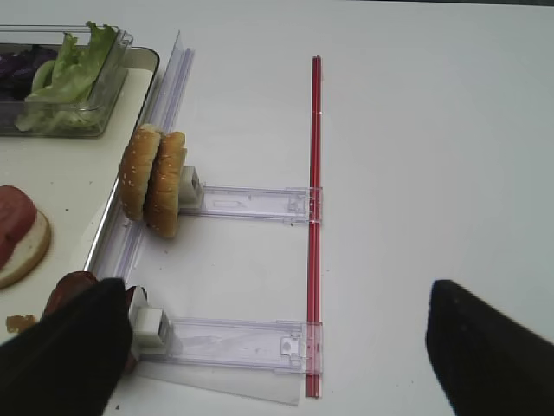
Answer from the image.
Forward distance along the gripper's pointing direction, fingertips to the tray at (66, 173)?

0.305 m

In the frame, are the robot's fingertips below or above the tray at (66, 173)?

Below

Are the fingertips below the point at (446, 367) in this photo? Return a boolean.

False

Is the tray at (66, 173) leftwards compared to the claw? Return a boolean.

True

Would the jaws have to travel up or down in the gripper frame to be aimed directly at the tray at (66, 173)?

Down

